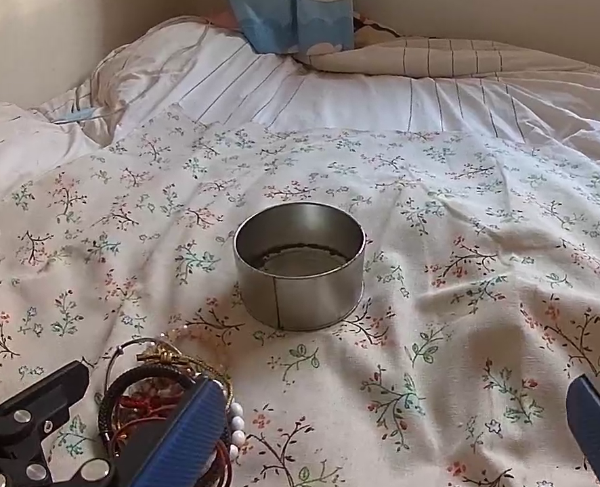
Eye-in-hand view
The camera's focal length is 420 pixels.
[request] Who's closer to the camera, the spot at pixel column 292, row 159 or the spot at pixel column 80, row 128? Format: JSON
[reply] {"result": "spot at pixel column 292, row 159"}
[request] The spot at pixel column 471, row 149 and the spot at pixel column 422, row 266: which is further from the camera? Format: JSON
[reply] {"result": "spot at pixel column 471, row 149"}
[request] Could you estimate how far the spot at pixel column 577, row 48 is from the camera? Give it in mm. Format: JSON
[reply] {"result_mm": 845}
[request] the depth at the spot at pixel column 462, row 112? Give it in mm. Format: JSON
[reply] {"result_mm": 663}
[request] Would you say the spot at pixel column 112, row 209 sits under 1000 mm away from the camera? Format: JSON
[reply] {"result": true}
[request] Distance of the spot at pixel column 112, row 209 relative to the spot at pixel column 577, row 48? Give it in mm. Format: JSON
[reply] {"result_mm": 1131}
